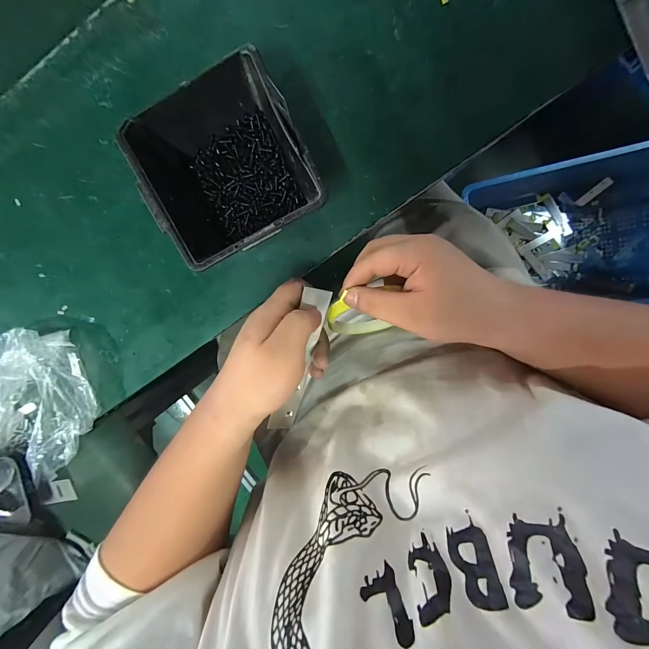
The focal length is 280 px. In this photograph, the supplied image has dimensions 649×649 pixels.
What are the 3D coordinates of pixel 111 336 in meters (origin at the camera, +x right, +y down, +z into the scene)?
(-0.219, 0.012, 0.290)

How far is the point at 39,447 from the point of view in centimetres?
27.5

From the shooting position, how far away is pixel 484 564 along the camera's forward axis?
0.458ft

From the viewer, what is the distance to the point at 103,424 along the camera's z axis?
0.985ft

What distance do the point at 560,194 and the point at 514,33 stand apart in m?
0.894

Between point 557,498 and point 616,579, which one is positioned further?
point 557,498

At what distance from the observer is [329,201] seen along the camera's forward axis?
0.868ft

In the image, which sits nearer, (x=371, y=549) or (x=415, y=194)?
(x=371, y=549)

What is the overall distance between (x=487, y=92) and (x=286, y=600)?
0.416 m

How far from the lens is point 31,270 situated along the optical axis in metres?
0.278

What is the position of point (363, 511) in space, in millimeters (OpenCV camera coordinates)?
(26, 126, 190)

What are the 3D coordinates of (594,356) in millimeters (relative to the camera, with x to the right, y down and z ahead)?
(223, 26, 233)

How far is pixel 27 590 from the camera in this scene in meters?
0.275

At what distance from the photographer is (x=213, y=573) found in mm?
229

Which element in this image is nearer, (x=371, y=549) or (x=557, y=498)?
(x=557, y=498)

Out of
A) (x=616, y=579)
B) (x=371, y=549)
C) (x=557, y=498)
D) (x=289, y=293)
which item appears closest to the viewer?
(x=616, y=579)

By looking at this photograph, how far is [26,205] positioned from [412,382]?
39.9cm

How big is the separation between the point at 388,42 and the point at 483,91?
0.095 metres

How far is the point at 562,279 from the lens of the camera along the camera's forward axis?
95.2cm

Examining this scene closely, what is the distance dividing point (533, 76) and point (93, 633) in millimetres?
568

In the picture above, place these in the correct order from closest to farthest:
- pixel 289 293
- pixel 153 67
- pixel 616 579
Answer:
pixel 616 579 → pixel 289 293 → pixel 153 67

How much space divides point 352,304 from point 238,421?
0.417ft

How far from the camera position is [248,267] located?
0.279 metres
